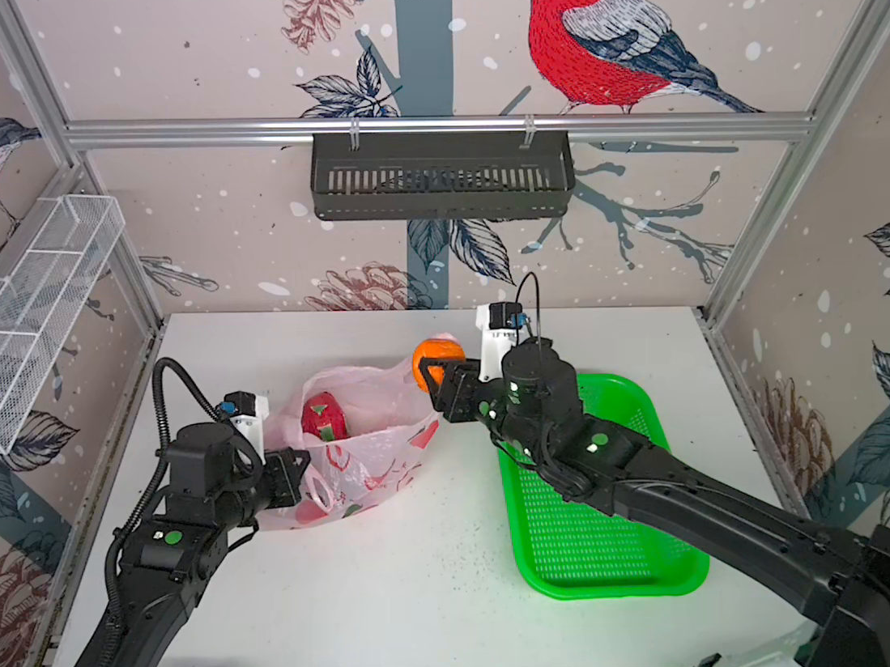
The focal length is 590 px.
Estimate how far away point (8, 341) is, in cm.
78.1
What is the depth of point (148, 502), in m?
0.598
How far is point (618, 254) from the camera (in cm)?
119.6
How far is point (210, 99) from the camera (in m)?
0.945
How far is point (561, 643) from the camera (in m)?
0.824
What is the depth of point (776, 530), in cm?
46.9
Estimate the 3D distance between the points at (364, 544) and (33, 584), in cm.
50.0
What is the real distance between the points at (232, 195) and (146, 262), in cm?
25.6
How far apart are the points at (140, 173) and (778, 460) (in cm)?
125.8
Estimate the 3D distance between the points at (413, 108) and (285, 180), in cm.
25.4
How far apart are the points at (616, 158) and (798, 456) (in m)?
0.610
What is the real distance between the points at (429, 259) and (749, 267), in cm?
63.8
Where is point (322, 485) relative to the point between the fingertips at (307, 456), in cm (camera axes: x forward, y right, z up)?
0.6, 2.0, -4.1
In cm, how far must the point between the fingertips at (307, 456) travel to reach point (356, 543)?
20.0
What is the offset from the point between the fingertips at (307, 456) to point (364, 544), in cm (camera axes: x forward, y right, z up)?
11.8, 6.9, -15.6
